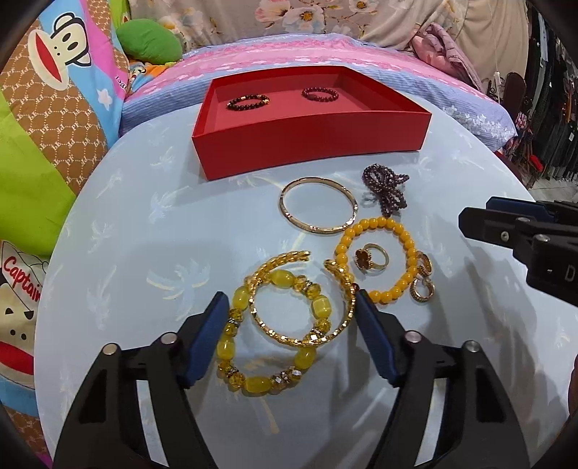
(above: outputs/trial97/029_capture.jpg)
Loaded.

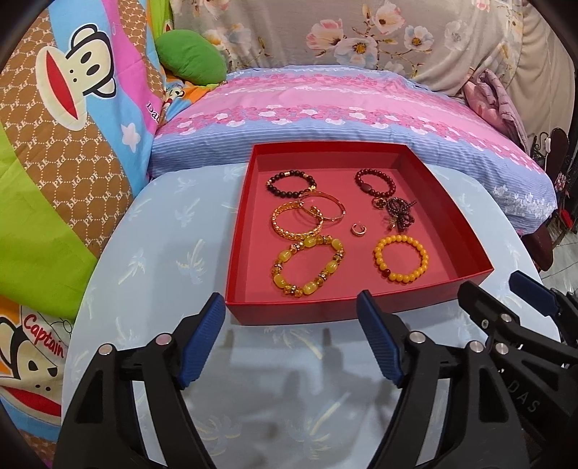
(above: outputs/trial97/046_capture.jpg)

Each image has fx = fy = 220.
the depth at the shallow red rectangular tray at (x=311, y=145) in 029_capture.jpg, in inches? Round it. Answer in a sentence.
The camera is 7 in from the shallow red rectangular tray at (x=311, y=145) in 029_capture.jpg.
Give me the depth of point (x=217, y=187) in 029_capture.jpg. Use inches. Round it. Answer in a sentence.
Its depth is about 8 in.
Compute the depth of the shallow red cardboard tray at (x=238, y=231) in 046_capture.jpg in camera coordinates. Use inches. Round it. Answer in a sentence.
That's 8 in.
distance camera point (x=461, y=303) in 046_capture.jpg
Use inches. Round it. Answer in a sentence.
Its depth is about 4 in.
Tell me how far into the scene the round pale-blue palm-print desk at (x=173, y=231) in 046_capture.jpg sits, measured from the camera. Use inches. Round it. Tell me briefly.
10 in.
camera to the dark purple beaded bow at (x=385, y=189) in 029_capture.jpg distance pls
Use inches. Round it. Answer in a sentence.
That's 7 in.
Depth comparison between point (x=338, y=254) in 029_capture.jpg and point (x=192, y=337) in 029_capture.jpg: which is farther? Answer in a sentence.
My answer is point (x=338, y=254) in 029_capture.jpg.
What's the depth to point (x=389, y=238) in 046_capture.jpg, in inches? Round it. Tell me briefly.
Roughly 9 in from the viewpoint.
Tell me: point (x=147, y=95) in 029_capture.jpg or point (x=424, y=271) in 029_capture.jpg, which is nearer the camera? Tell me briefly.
Looks like point (x=424, y=271) in 029_capture.jpg.
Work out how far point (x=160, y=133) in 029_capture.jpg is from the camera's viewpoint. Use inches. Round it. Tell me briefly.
About 11 in.
